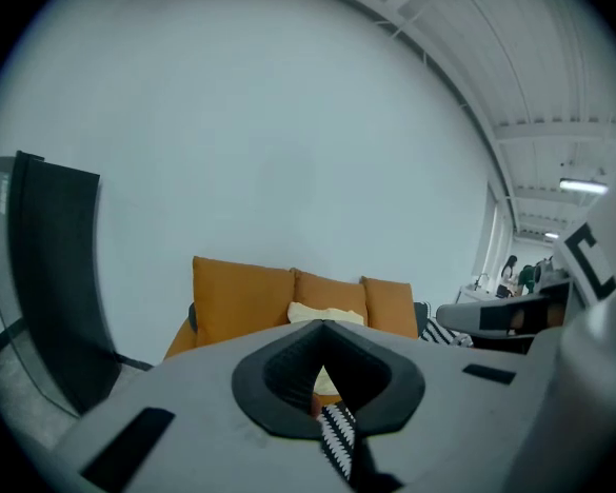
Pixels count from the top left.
How far away does the point at column 252, row 203 sit from the point where this was shot (mm)? Digits only.
589
Would you say the point at column 442, row 308 or the point at column 291, row 149 is farther from the camera?
point at column 291, row 149
is the point at column 186, row 321 more distant from the lens than the point at column 452, row 144
No
